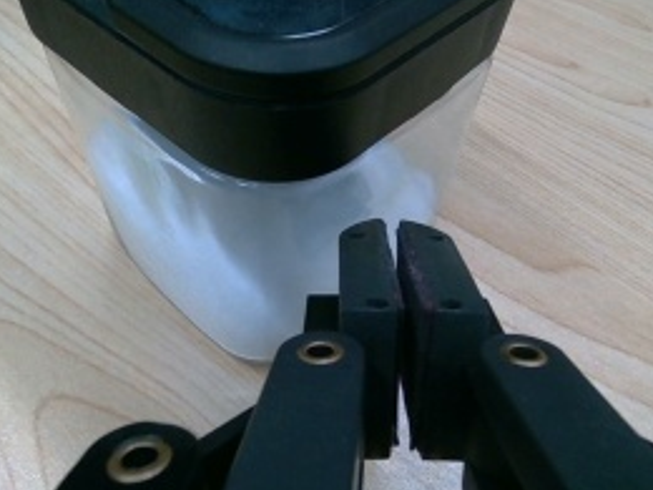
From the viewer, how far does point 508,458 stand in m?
0.060

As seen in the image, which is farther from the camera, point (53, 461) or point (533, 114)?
point (533, 114)

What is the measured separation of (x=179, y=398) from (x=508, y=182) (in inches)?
4.78

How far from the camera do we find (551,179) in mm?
182

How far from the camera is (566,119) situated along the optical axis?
20.2 cm

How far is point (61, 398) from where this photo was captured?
0.125m

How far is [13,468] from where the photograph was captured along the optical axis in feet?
0.379

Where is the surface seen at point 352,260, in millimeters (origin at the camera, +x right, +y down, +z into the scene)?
(4, 2, 90)

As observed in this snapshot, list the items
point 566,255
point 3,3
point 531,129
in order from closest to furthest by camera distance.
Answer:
point 566,255 < point 531,129 < point 3,3

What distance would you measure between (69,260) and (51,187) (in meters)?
0.029

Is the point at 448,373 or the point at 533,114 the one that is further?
the point at 533,114

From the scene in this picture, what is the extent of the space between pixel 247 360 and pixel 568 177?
124mm

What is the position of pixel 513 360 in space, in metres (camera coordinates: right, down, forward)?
(0.024, 0.015, 0.070)

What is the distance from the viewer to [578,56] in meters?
0.229

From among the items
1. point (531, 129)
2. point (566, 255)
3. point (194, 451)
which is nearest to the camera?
point (194, 451)

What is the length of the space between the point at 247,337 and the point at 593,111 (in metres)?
0.162

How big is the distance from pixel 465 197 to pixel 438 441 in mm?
108

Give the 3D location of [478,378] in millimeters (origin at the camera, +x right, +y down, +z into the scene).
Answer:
(20, 17, 71)

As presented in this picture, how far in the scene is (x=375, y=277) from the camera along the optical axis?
3.33 inches

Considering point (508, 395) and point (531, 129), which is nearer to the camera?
point (508, 395)

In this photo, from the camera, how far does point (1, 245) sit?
0.492 ft

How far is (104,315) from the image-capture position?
0.139 metres

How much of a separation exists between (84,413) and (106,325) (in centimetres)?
2.2
